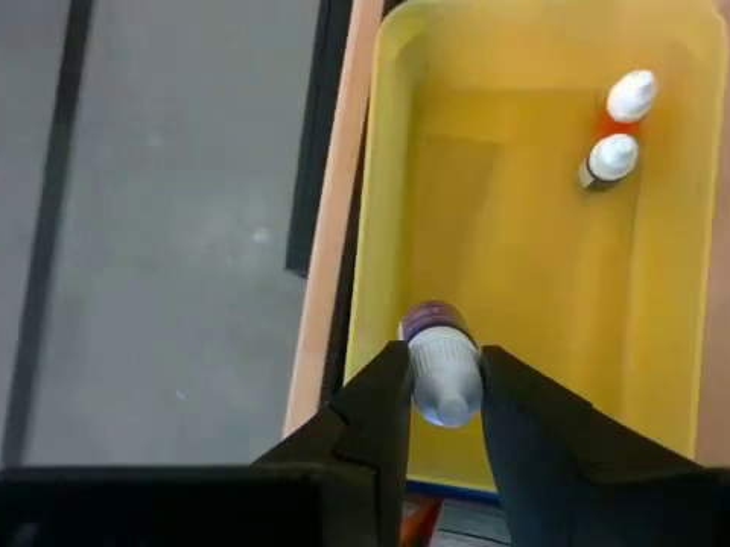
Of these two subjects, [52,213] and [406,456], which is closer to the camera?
[406,456]

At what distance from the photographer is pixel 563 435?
64 mm

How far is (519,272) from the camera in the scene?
24.0 cm

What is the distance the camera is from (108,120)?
52.05 inches

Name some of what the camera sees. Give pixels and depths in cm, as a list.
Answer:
- tiny bottle [440, 365]: 10.2 cm

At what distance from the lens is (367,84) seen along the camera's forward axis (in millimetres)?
255

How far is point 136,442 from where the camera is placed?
50.22 inches

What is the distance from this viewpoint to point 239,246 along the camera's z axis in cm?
120.2

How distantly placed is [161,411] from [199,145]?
0.666 m

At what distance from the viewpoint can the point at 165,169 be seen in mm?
1268

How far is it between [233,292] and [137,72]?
627 millimetres

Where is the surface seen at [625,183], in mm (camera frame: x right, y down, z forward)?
(125, -43, 227)

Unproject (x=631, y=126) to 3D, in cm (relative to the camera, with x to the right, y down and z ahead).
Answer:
(12.6, -6.9, 22.3)

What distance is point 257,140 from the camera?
1196 mm

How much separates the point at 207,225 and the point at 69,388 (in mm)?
586

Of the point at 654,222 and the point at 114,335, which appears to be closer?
the point at 654,222

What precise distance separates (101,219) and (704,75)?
4.612ft

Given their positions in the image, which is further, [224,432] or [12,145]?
[12,145]
